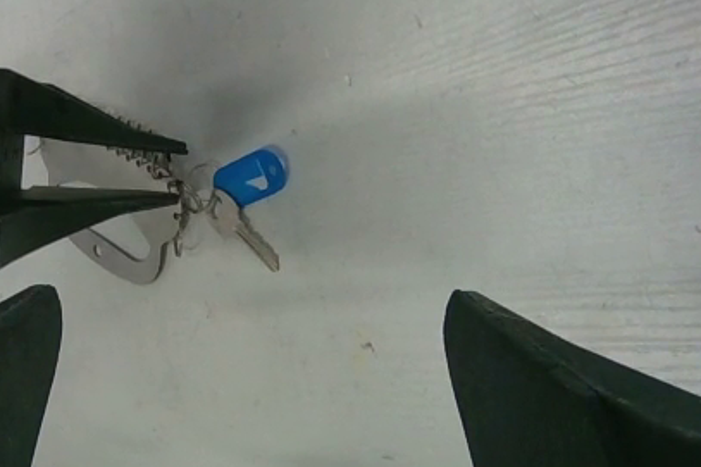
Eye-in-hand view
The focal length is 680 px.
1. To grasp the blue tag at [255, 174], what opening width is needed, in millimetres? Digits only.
22
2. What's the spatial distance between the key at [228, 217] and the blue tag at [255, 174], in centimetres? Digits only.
3.5
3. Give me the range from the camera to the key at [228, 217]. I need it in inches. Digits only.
13.6
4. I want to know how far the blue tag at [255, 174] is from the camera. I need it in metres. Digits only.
0.322
